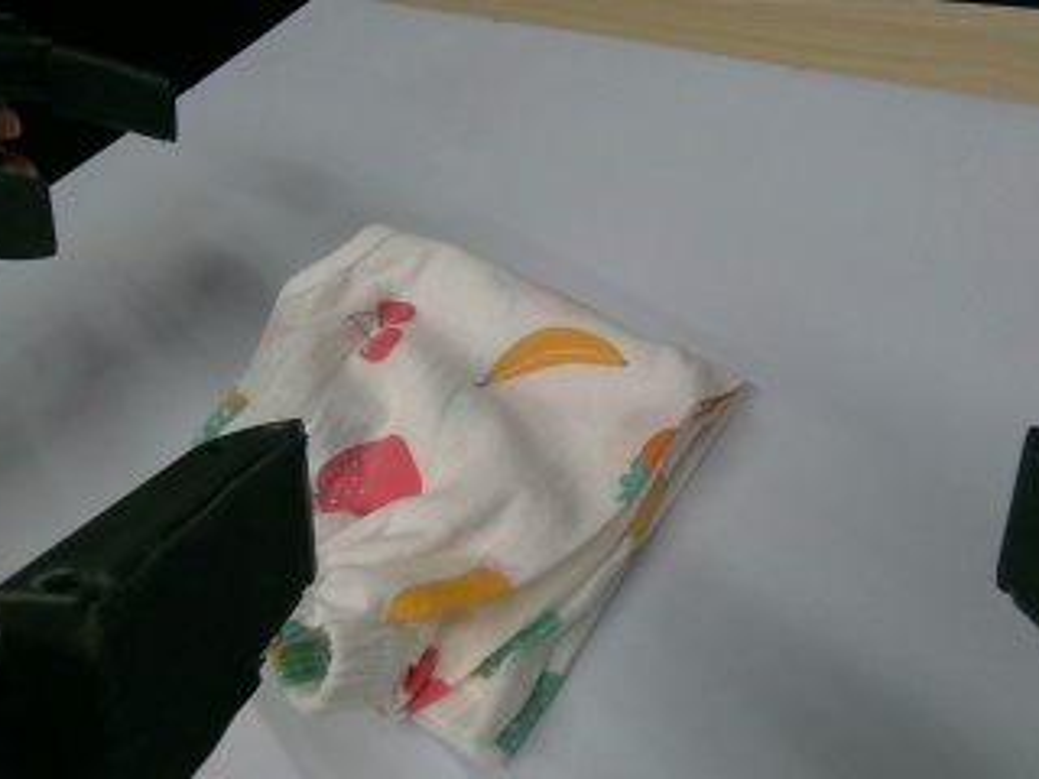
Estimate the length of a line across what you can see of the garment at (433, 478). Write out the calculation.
Actual span ≈ 13.9 cm
Endpoints: (299, 708), (545, 288)
Span in pixels = √((545 - 299)² + (708 - 288)²) = 487 px
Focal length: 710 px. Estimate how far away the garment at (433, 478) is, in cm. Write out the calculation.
Distance = focal length · actual span / span in pixels = 710 · 13.9 / 487 = 20.3 cm
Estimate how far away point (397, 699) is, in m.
0.171
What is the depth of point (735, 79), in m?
0.310
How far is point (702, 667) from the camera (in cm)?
16.6
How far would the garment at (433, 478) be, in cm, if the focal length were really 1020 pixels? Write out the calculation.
Distance = focal length · actual span / span in pixels = 1020 · 13.9 / 487 = 29.1 cm
